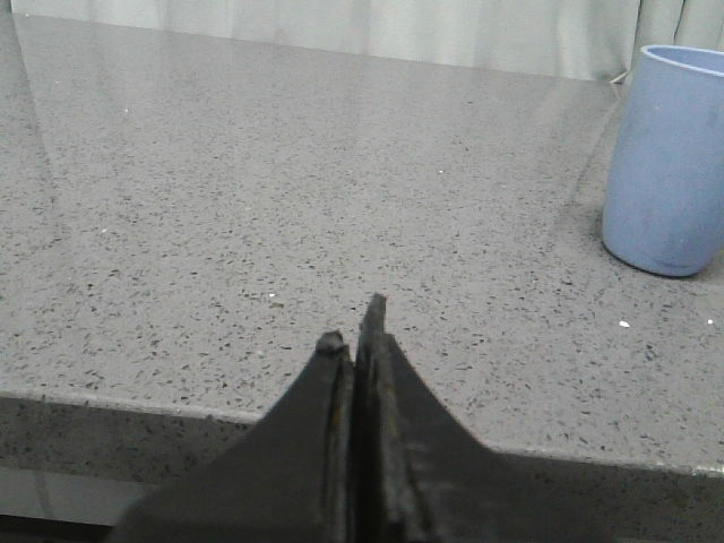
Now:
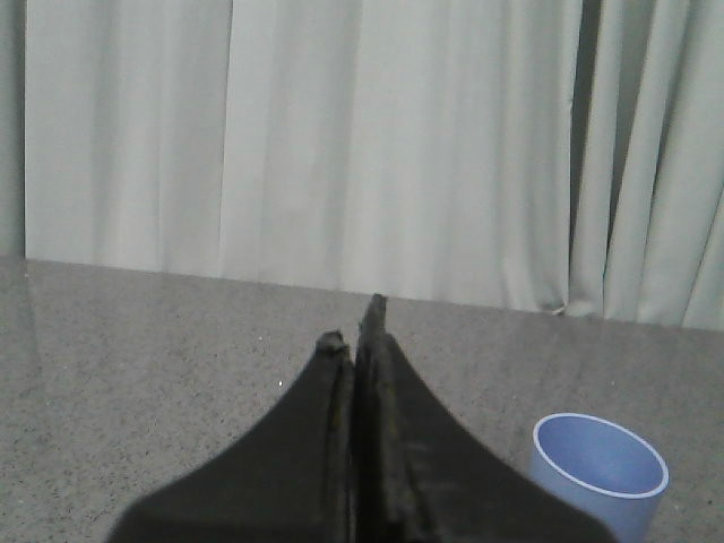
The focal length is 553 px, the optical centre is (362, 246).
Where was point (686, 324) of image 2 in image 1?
out of view
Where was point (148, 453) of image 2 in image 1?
[156, 141]
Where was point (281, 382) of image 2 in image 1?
[306, 106]
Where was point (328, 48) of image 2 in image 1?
out of view
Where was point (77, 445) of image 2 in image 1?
[73, 131]
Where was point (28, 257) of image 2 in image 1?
[15, 11]
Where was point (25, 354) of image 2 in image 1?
[12, 71]
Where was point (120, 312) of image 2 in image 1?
[119, 51]
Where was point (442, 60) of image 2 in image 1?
out of view
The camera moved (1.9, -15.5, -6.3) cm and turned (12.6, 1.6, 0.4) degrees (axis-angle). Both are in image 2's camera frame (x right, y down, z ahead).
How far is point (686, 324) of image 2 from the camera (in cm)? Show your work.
Match in image 1: out of view, so can't triangulate
Depth ≈ 84.6 cm
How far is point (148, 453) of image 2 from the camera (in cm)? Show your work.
Match in image 1: (156, 141)
Lens distortion: small
Without the rotation = (156, 141) rotated by (-12.6, -1.6, -0.4) degrees = (142, 265)
Shift in y = 265 - 453 = -188 px
Pixels from centre = 265 - 246 = 19 px
Depth = (focal length × move down - pixels from centre × move ahead) / shift = (553 × (-15.5) - 19 × (-6.3)) / (-188) = (-8571.5 - (-119.7)) / (-188) = -8451.8 / (-188) = 45.0 cm
